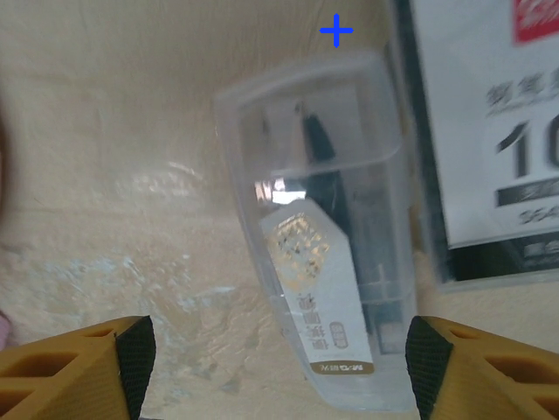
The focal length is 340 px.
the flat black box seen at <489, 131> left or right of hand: right
